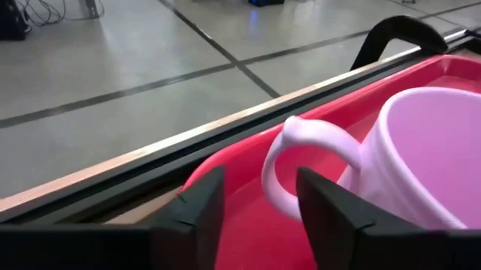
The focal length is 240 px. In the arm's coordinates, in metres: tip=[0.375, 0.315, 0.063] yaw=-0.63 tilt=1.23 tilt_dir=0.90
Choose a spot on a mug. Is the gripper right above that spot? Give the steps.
Mug: pixel (396, 154)
Spot straight below the gripper: (264, 180)
Offset right in the picture ≈ 0.033 m
Offset up in the picture ≈ -0.019 m (measured parallel to the ground, though from here the point appears above the landing spot)
Picture right, in the arm's axes = (cos(yaw), sin(yaw)) = (cos(-0.63), sin(-0.63)) = (0.808, -0.589)
Picture up, in the arm's axes = (-sin(yaw), cos(yaw)) = (0.589, 0.808)
Move = offset right × picture right + offset up × picture up = 0.033 × (0.808, -0.589) + (-0.019) × (0.589, 0.808) = (0.015, -0.035) m
Goal = tip + move = (0.375, 0.315) + (0.015, -0.035) = (0.390, 0.280) m
Distance to move = √(0.015² + (-0.035)²) = 0.038 m
Lined up (within 0.02 m)? 0.038 ≥ 0.02, so no
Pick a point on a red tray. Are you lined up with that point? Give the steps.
Red tray: pixel (264, 244)
Spot straight below the gripper: (264, 180)
Offset right in the picture ≈ 0.010 m
Offset up in the picture ≈ -0.004 m
Picture right, in the arm's axes = (cos(yaw), sin(yaw)) = (cos(-0.63), sin(-0.63)) = (0.808, -0.589)
Picture up, in the arm's axes = (-sin(yaw), cos(yaw)) = (0.589, 0.808)
Move = offset right × picture right + offset up × picture up = 0.010 × (0.808, -0.589) + (-0.004) × (0.589, 0.808) = (0.006, -0.009) m
Goal = tip + move = (0.375, 0.315) + (0.006, -0.009) = (0.381, 0.306) m
Distance to move = √(0.006² + (-0.009)²) = 0.011 m
Lined up (within 0.02 m)? 0.011 < 0.02, so yes
